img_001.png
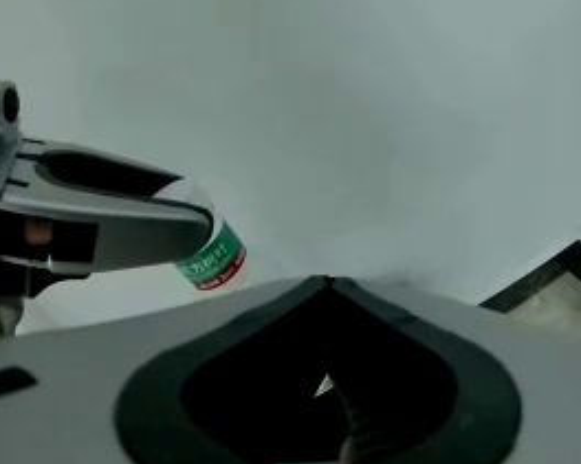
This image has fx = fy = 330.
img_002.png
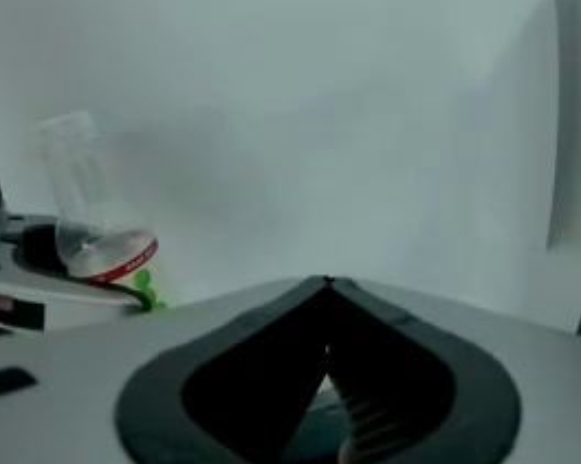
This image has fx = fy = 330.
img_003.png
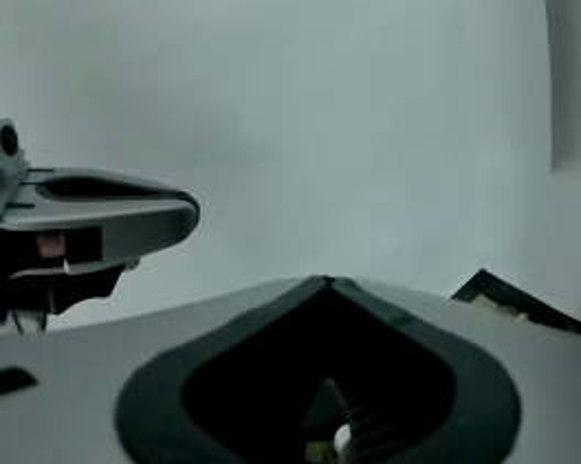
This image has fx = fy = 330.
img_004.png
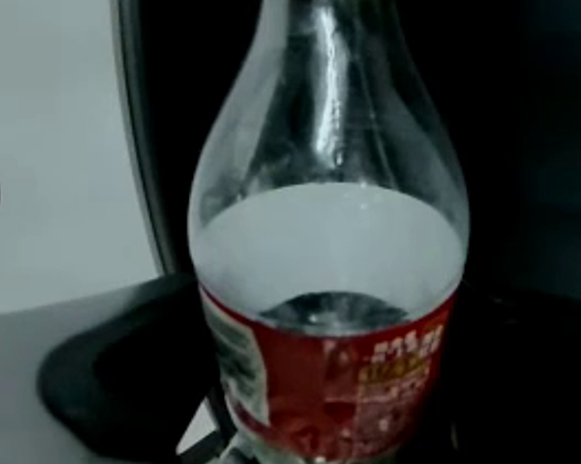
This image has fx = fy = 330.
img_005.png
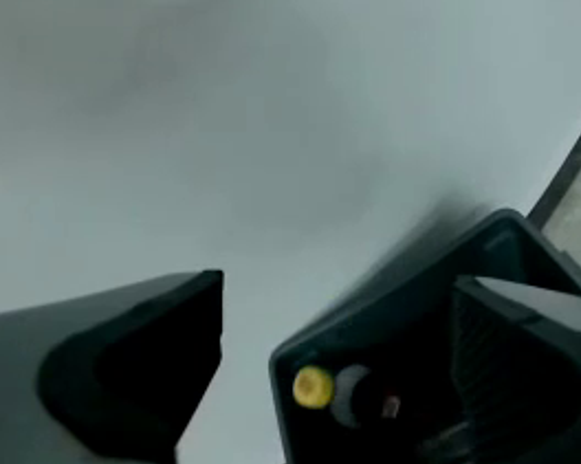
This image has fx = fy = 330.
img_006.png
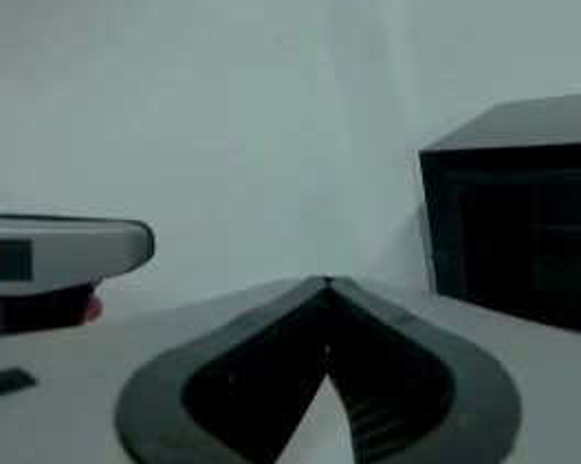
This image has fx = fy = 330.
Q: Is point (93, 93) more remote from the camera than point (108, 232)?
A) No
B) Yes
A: B
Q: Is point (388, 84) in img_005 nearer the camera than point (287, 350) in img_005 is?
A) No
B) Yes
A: B
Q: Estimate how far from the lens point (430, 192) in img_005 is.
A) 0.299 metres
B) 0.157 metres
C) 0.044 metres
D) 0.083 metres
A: A
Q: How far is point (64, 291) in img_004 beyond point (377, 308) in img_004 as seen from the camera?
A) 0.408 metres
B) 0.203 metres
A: A
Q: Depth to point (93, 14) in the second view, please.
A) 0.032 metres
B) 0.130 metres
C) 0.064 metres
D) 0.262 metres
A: D
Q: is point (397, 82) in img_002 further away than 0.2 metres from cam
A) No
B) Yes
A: B
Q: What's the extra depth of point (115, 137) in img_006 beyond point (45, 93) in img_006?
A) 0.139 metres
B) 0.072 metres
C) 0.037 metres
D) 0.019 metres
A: B
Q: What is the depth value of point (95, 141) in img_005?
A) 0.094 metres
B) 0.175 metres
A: B
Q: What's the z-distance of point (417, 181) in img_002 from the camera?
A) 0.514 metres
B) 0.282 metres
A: A
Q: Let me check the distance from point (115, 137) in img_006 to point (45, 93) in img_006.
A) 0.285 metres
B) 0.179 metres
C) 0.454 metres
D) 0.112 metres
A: D
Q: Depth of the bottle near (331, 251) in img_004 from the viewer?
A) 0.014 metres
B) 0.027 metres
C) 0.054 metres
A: C
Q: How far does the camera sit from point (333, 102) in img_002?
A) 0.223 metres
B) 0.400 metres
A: B
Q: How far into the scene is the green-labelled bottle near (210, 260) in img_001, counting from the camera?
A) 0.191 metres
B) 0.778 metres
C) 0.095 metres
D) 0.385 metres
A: A
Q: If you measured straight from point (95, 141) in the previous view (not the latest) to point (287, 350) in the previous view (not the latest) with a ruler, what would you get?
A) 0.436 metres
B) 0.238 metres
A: B
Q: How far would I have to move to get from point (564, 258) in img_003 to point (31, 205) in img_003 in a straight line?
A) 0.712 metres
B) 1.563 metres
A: A
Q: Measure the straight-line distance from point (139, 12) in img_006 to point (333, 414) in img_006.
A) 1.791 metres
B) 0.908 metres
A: B
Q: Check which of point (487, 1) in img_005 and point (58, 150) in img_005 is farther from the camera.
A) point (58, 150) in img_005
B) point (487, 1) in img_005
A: B
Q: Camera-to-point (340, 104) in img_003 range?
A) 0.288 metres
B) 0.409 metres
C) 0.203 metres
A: B
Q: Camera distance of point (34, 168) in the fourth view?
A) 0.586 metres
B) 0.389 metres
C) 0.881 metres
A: B
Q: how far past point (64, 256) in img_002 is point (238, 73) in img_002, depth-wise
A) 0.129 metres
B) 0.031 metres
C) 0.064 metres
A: A
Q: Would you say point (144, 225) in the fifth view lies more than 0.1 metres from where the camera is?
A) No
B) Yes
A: B
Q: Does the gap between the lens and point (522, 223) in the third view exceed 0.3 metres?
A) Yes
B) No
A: A
